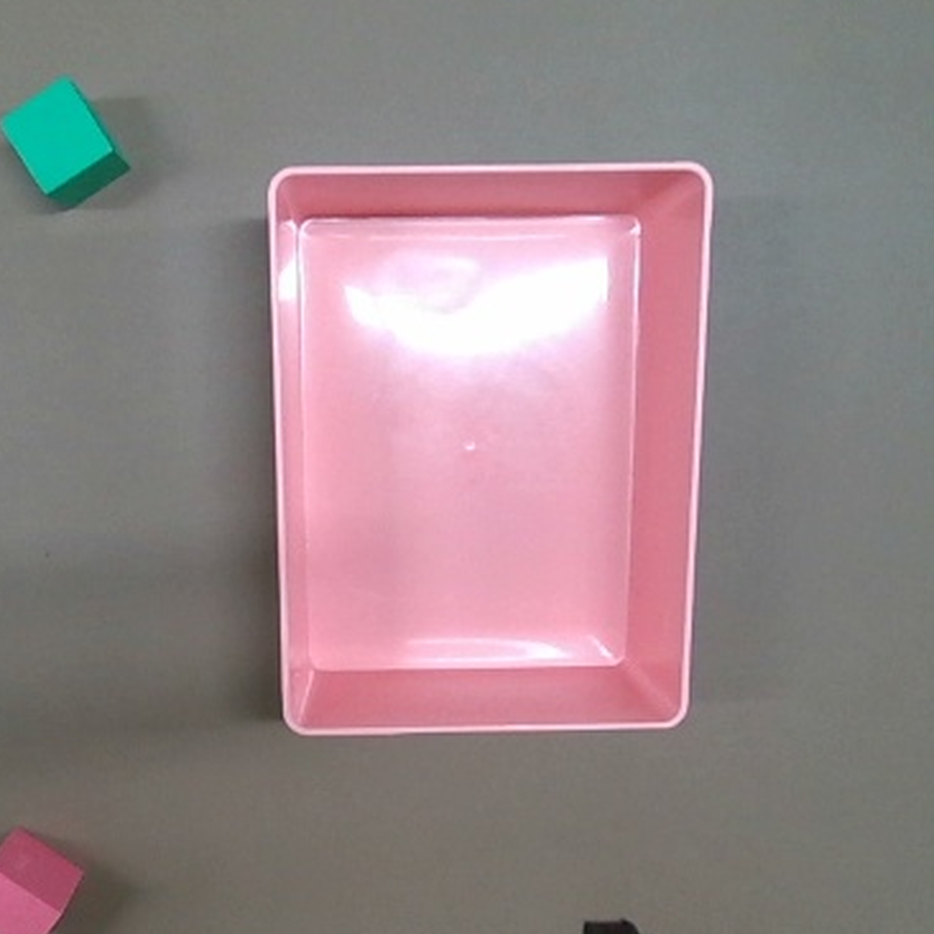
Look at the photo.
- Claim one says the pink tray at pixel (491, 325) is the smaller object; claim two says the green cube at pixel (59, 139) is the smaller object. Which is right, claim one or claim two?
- claim two
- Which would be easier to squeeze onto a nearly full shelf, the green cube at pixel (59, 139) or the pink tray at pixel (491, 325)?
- the green cube
